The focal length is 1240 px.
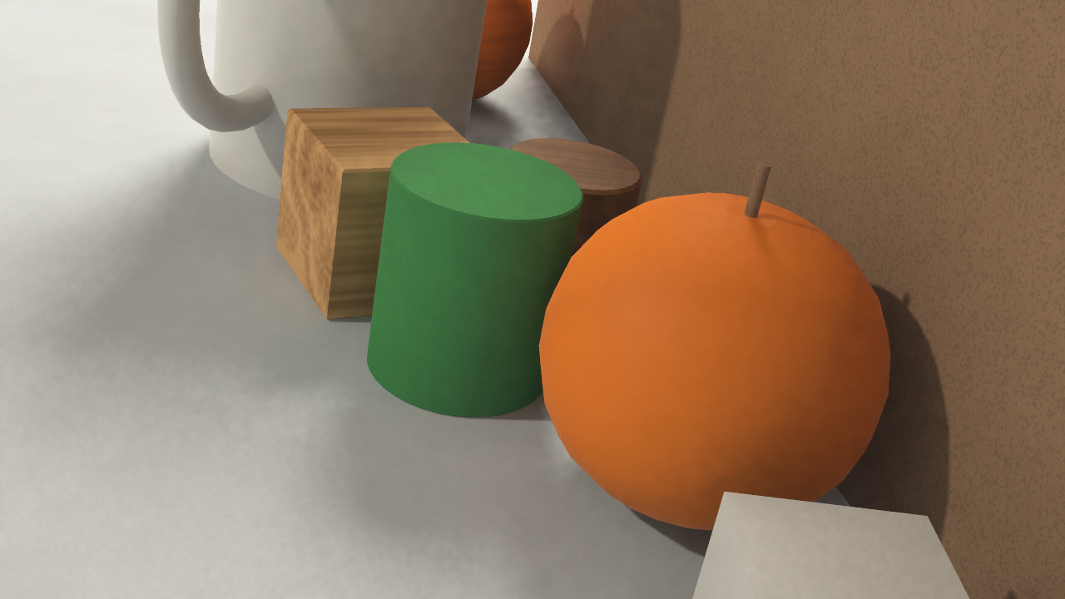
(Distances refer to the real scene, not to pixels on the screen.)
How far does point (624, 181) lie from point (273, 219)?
0.10 m

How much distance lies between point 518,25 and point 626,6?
0.130 ft

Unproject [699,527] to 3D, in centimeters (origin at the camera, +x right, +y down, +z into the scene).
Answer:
(3.2, 4.3, 23.3)

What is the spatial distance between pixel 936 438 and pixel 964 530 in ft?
0.06

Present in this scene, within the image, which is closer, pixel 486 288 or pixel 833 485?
pixel 833 485

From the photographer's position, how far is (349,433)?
254 mm

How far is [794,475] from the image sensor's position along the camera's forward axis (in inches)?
8.58

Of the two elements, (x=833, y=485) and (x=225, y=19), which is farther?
(x=225, y=19)

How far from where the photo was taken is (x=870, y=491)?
0.835 feet

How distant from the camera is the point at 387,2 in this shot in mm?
324

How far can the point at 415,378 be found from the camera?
0.866ft

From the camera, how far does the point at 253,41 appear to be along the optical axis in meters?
0.33

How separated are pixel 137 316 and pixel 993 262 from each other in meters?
0.18

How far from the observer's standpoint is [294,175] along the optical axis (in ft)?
1.00

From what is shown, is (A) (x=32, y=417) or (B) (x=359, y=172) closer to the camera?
(A) (x=32, y=417)

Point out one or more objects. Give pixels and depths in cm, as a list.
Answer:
- cylinder [468, 276]: 25.1 cm

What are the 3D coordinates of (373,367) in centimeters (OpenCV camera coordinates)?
(-3.5, 1.5, 27.3)

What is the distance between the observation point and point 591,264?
8.99 inches
